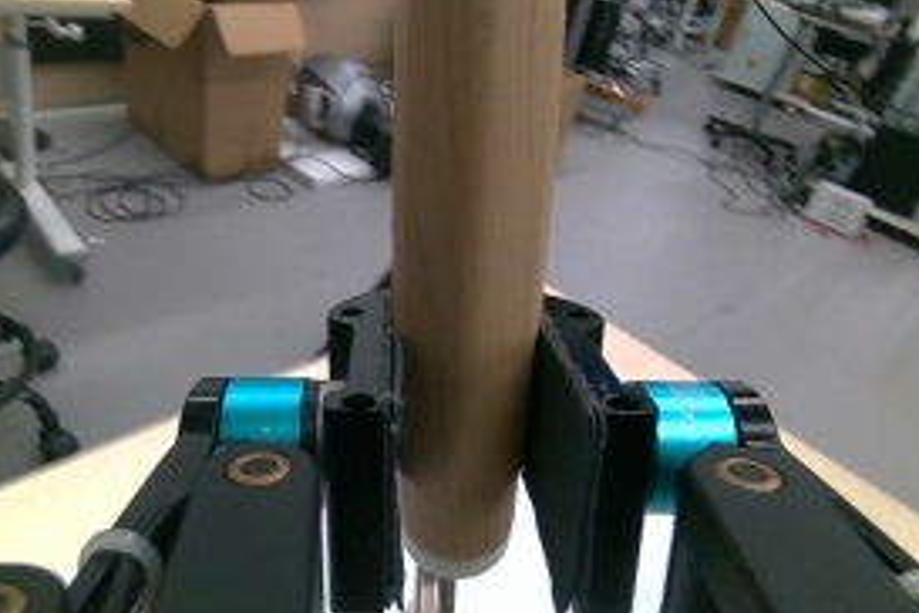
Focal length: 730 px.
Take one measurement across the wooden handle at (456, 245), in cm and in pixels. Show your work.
Physical size: about 1.8 cm
Opposite edges: (396, 243), (544, 248)
Apparent size = sqrt((544 - 396)^2 + (248 - 243)^2) = 148 px
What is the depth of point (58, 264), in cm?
169.7
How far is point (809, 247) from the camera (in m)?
2.94
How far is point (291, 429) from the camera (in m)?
0.08
